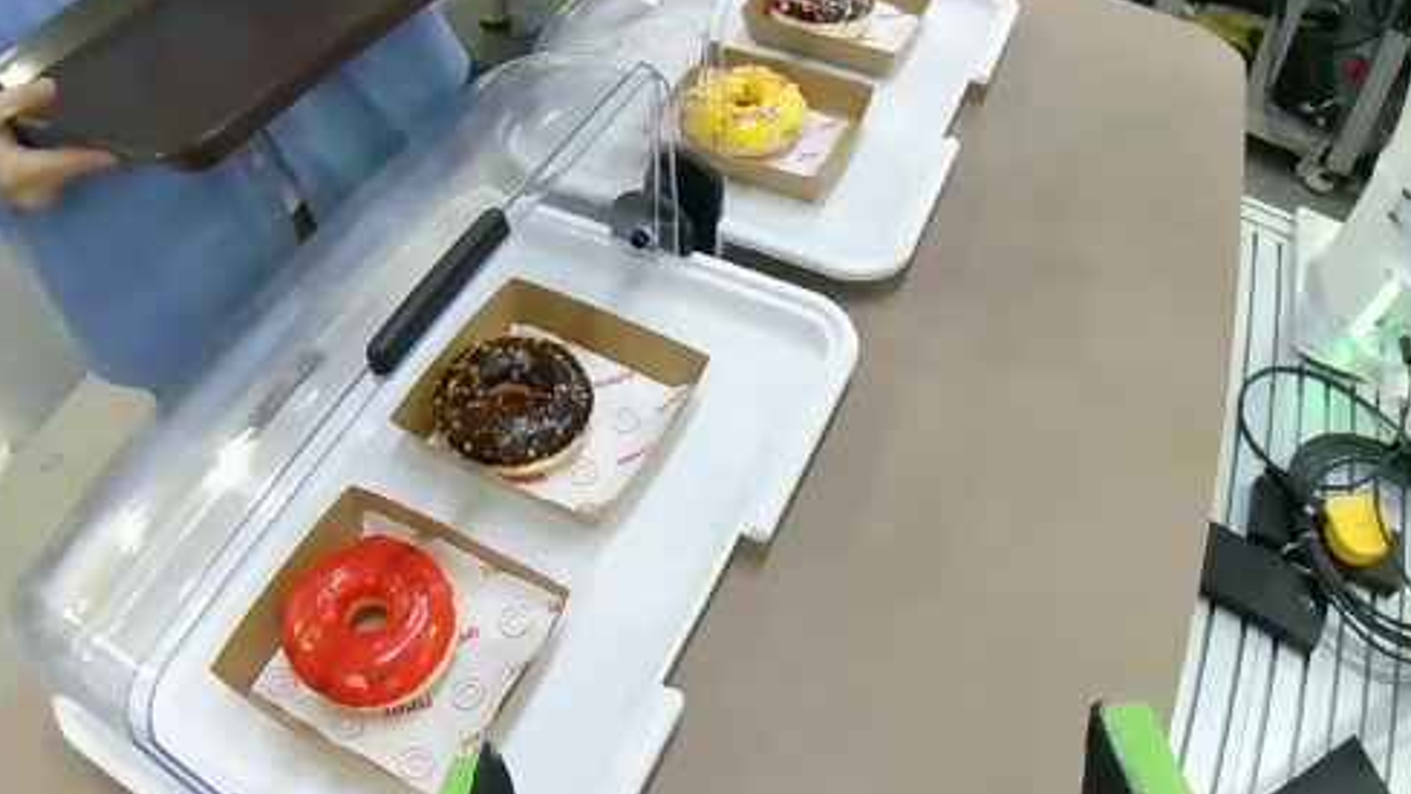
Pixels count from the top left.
The cardboard tray @ x=861, y=56 is the goal: which vertical direction on screen gets the red-glazed donut @ x=367, y=616 there?
up
So the gripper opens to 200 millimeters. Is the chocolate donut @ x=515, y=402 narrow enough for it? Answer yes or no.
yes
The yellow donut @ x=745, y=111 is the target. Which way does the chocolate donut @ x=515, y=402 have to move in the image to reach it, right or left?
right
To get the red-glazed donut @ x=367, y=616 to the horizontal middle of the wrist-camera image, which way does it need to be moved sideways?
right
Which side of the red-glazed donut @ x=367, y=616 is the cardboard tray @ x=861, y=56 on in the image, left or right?
right
